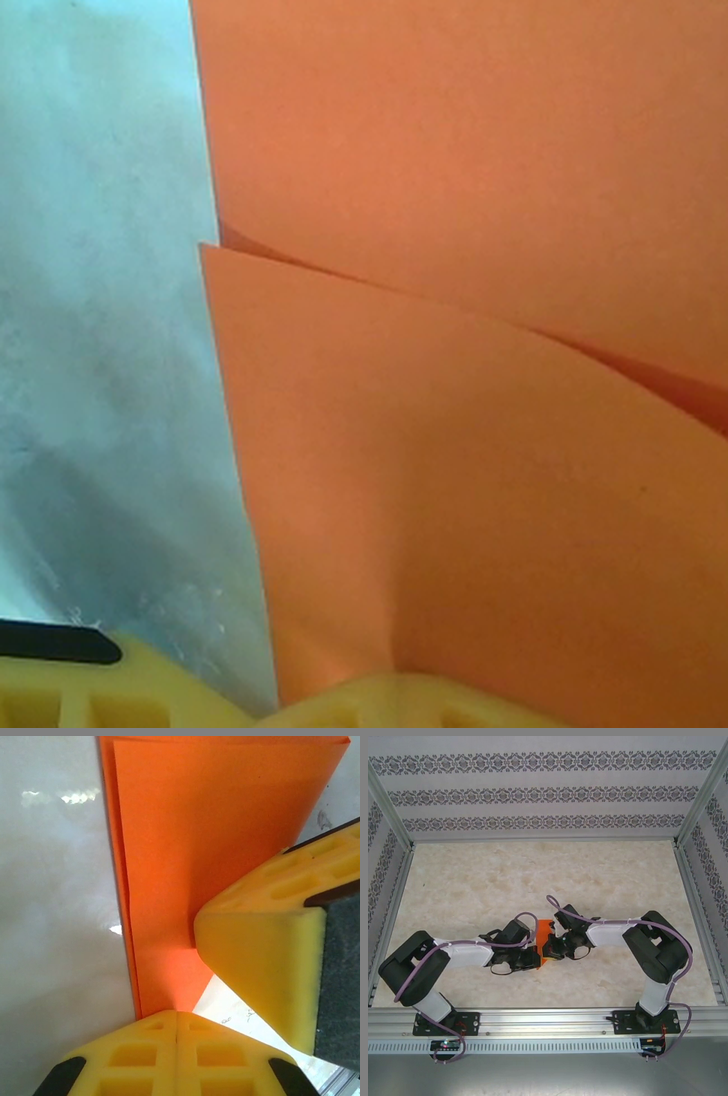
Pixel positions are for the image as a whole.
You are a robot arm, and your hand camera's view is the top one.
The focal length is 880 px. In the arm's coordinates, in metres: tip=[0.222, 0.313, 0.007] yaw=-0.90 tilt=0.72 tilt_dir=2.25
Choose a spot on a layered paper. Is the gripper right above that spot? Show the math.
Layered paper: at (650, 173)
Going straight down, the gripper lands at: (410, 714)
Error right in the picture ≈ 0.021 m
Error up in the picture ≈ 0.061 m
Picture right, in the arm's axes = (cos(yaw), sin(yaw)) = (cos(-0.90), sin(-0.90)) = (0.622, -0.783)
Picture up, in the arm's axes = (-sin(yaw), cos(yaw)) = (0.783, 0.622)
Move = error right × picture right + error up × picture up = 0.021 × (0.622, -0.783) + 0.061 × (0.783, 0.622) = (0.061, 0.021) m
Goal = tip + move = (0.222, 0.313) + (0.061, 0.021) = (0.283, 0.334) m
Distance to move = √(0.061² + 0.021²) = 0.065 m
Lined up (within 0.02 m)? 0.065 ≥ 0.02, so no
